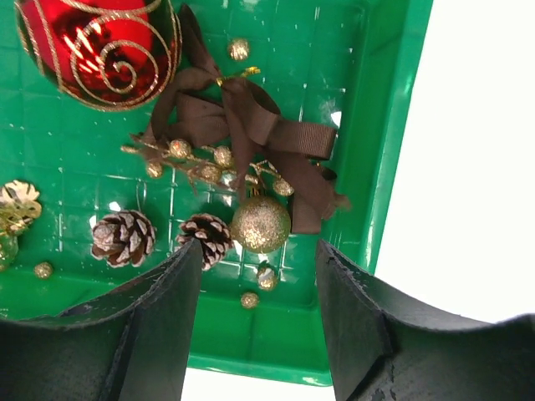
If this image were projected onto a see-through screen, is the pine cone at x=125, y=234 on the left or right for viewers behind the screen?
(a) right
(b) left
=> (a) right
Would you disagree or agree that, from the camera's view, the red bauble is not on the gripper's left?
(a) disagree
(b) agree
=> (a) disagree
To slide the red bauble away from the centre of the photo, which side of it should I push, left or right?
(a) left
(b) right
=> (b) right
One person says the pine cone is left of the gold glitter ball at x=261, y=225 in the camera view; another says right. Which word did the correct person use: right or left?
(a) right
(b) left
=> (b) left
